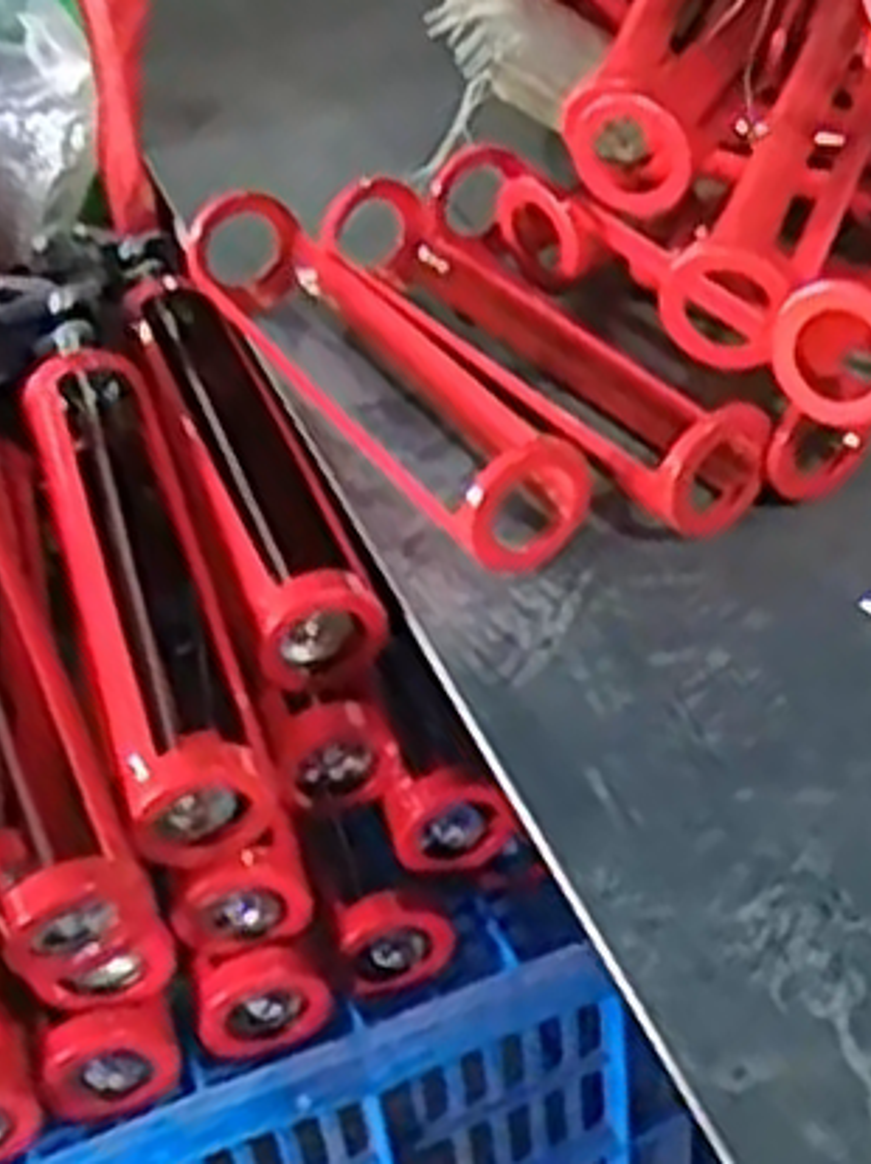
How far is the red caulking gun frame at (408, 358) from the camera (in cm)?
72.1
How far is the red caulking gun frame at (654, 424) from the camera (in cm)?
73.8
